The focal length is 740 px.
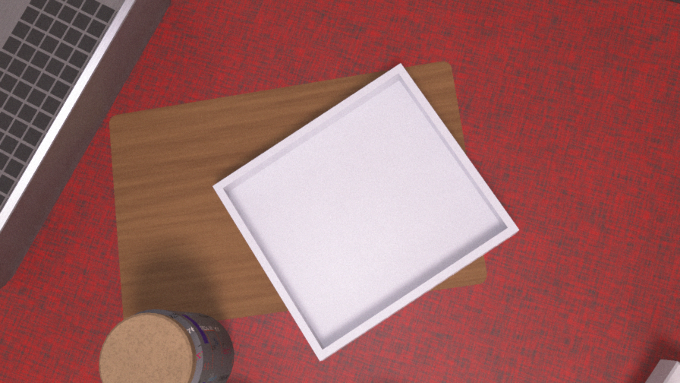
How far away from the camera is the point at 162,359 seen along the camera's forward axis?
1.978ft

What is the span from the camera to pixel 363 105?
0.76 metres

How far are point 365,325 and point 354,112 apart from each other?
21.5 centimetres

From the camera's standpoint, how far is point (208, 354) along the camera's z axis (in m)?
0.64

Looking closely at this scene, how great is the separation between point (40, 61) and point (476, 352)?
543 mm

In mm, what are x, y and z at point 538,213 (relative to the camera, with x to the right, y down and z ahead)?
(193, 21, 723)

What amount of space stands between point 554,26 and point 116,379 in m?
0.53

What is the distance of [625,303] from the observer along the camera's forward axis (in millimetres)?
699

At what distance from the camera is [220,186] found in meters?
0.74

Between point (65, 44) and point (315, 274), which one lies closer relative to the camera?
point (315, 274)

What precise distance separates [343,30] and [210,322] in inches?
12.91

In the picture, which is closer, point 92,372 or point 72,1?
point 92,372

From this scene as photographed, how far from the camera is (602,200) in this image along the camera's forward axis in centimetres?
71.9

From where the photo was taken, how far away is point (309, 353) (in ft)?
2.37

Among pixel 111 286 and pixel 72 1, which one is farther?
pixel 72 1

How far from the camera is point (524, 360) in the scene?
699 mm

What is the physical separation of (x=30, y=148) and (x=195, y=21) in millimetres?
218

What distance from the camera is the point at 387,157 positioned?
2.447 feet

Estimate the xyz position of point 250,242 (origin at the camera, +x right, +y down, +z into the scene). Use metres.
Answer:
(-0.087, 0.050, 0.723)

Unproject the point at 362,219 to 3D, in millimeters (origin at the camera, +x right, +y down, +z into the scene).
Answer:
(22, 28, 737)

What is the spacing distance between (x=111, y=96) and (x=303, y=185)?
0.22 metres
